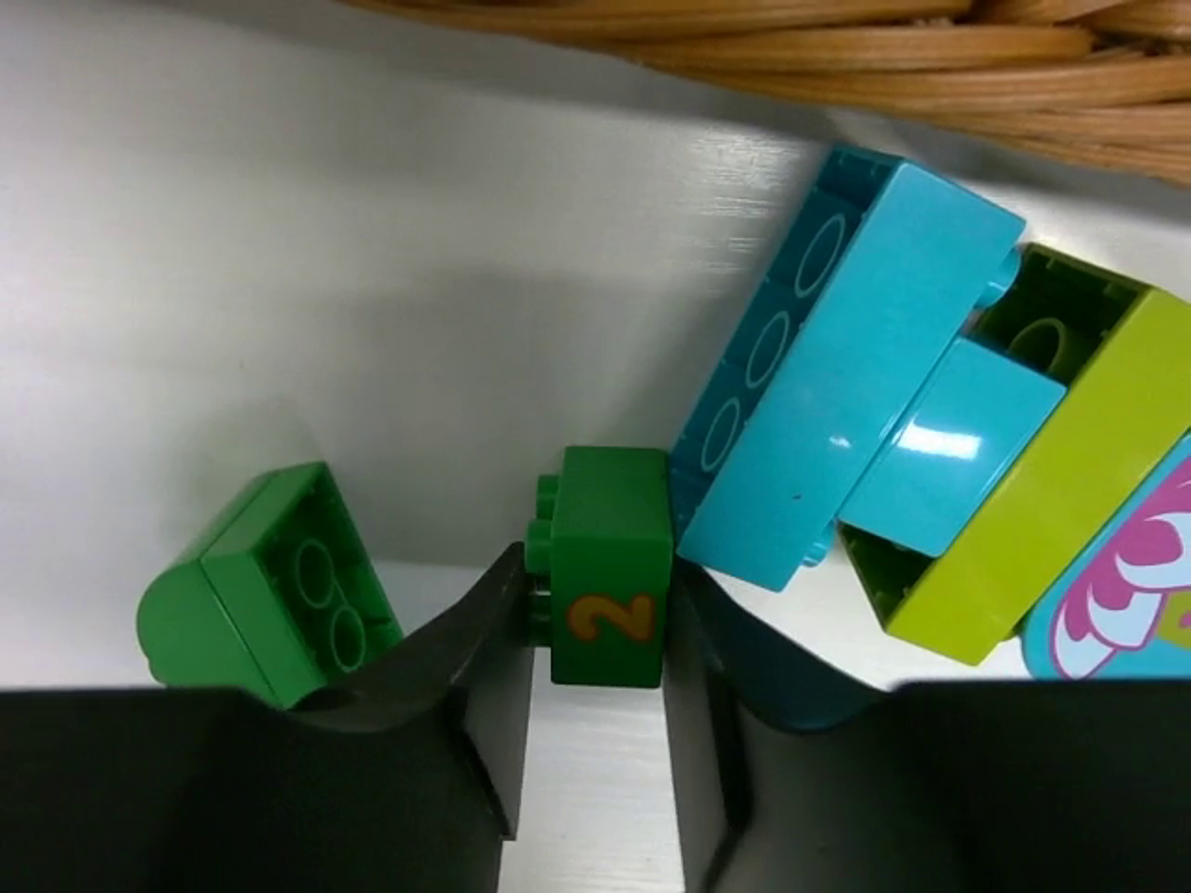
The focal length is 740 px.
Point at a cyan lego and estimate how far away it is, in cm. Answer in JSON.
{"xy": [890, 252], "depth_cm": 9.3}
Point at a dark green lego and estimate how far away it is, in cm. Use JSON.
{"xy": [602, 538], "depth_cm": 11.6}
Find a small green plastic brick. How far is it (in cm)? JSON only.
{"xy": [270, 609], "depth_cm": 12.2}
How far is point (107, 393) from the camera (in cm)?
13.7
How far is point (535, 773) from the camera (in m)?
0.181
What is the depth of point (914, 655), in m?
0.162
